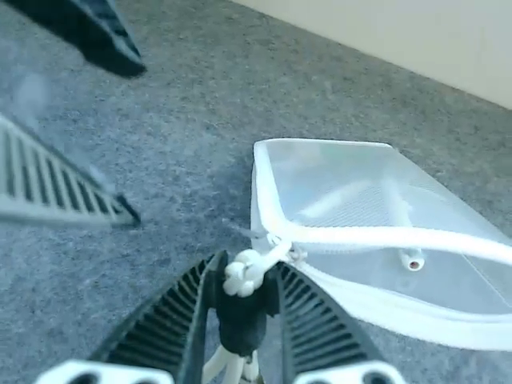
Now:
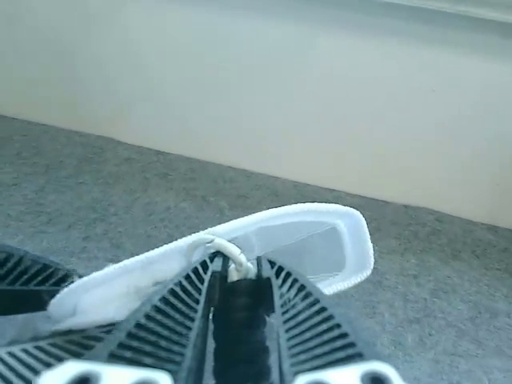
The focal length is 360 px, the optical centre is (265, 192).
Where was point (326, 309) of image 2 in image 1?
on the gripper
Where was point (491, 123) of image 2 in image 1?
out of view
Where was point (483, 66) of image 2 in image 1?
out of view
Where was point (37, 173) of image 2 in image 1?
[155, 27]
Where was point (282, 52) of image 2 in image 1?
out of view
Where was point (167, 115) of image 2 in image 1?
out of view
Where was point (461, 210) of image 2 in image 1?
out of view
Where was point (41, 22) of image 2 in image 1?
out of view
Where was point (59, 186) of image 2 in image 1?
[176, 45]
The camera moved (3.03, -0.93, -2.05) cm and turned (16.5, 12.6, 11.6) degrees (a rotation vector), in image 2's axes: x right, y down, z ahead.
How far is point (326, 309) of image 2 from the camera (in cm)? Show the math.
Match in image 1: it moves with the camera, so can't triangulate
Estimated depth ≈ 9.6 cm
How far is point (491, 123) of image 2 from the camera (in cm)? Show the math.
Match in image 1: out of view, so can't triangulate
Estimated depth ≈ 43.4 cm
